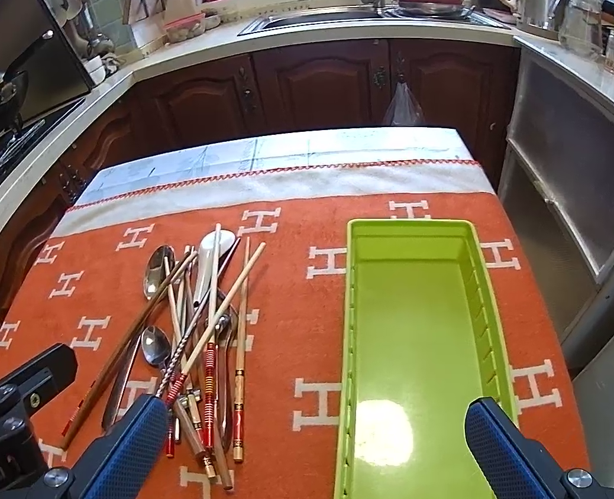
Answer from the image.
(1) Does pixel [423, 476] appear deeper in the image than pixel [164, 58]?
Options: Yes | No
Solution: No
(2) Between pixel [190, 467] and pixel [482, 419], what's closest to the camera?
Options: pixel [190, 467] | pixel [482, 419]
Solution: pixel [482, 419]
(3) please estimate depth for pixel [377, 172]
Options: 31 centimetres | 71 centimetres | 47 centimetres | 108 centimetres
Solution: 47 centimetres
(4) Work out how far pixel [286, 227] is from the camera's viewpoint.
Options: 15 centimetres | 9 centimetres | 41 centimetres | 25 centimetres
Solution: 41 centimetres
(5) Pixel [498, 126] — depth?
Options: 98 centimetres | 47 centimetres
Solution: 98 centimetres
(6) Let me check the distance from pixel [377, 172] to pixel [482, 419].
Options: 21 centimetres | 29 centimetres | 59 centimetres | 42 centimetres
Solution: 42 centimetres
